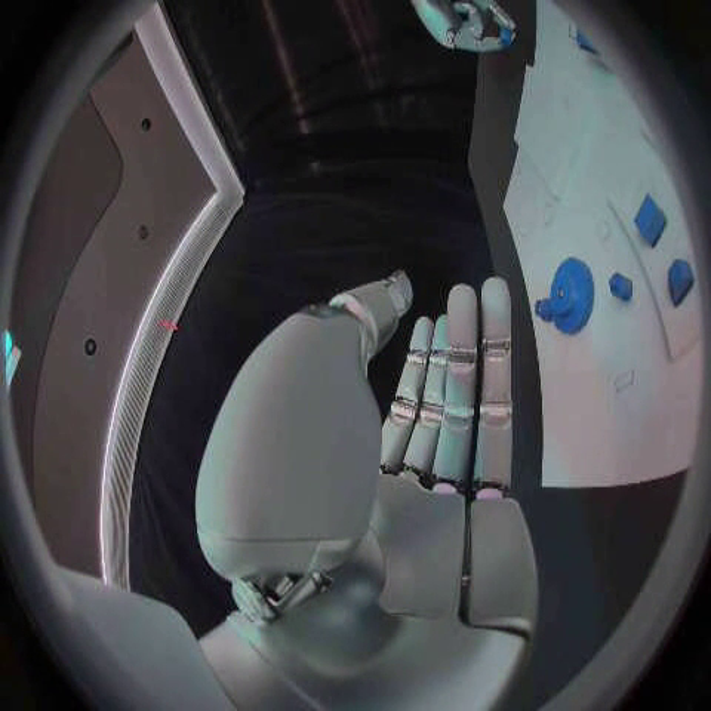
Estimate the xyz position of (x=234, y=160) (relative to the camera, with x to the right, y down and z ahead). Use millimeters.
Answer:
(-1192, -1506, 1377)

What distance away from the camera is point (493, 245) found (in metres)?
0.379

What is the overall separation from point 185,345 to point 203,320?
0.588 ft

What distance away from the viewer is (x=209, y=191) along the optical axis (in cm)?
121.4

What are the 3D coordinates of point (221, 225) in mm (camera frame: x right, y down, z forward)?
(-1149, -872, 1330)

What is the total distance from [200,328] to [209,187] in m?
1.100

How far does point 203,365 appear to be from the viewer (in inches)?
34.65

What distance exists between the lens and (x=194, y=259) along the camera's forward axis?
114.7 centimetres

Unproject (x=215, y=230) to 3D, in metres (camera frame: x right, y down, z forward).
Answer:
(-1.168, -0.820, 1.284)

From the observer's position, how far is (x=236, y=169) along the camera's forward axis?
1424 mm

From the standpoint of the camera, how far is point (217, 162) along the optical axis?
124.1cm

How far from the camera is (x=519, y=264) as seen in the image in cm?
25.7

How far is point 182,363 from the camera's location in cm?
92.7

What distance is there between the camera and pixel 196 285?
45.96 inches
